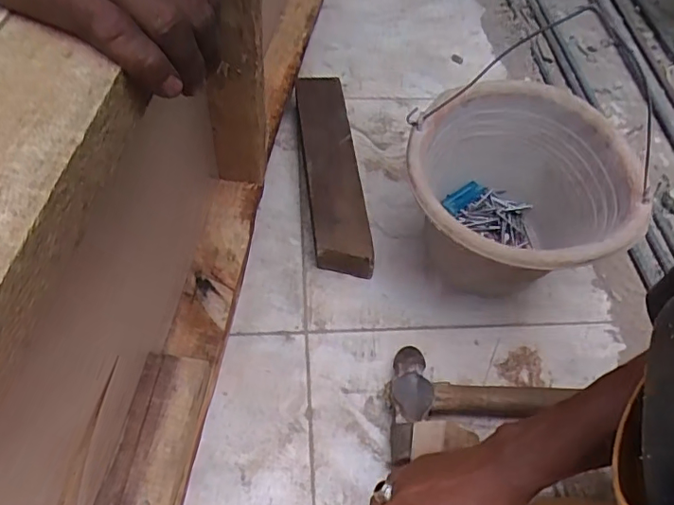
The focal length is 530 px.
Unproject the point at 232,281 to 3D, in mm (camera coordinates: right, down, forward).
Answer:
(-118, 32, 598)

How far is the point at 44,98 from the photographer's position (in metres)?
0.22

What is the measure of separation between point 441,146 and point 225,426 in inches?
15.16

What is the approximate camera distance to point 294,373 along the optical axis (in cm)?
58.1

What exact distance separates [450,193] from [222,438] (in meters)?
0.40

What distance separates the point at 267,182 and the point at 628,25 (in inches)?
27.99

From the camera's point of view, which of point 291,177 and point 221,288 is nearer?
point 221,288

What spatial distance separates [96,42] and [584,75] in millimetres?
845

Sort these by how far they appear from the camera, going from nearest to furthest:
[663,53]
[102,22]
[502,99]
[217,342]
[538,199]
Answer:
[102,22], [217,342], [502,99], [538,199], [663,53]

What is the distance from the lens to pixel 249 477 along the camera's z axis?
0.52m

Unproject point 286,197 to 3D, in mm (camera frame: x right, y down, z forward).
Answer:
(-68, -75, 716)

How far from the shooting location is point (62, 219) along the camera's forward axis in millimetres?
206

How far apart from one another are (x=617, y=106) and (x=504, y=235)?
349mm

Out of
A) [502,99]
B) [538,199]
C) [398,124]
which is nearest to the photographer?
[502,99]

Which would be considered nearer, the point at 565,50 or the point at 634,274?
the point at 634,274

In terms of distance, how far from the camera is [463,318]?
629 mm

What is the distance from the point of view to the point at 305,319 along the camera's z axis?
2.026 feet

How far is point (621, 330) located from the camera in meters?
0.63

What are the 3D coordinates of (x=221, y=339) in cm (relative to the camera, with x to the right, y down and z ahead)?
(-12.0, 9.2, 55.7)

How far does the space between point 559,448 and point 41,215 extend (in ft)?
1.21

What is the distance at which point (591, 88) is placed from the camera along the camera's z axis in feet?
2.79

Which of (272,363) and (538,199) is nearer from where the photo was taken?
(272,363)

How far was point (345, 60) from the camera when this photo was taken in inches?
33.41
